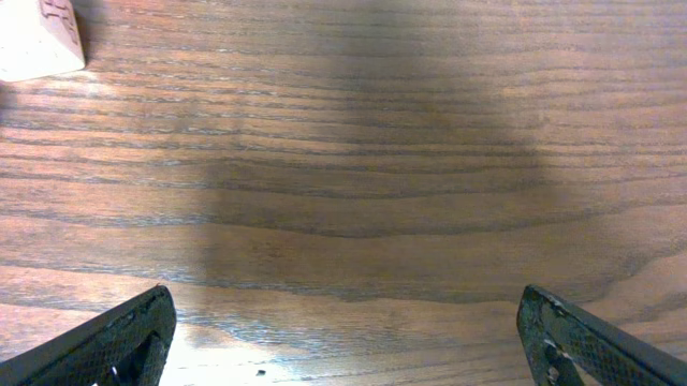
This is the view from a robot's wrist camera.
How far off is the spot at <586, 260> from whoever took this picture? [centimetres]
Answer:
16.4cm or so.
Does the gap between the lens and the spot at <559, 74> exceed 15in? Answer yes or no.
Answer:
no
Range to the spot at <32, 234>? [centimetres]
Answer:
Roughly 13.2cm from the viewpoint.
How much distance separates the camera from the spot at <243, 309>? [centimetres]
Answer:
It's 13.8cm away.
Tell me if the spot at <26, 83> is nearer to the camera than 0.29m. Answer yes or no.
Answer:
yes
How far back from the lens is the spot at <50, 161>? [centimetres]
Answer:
About 13.7cm.
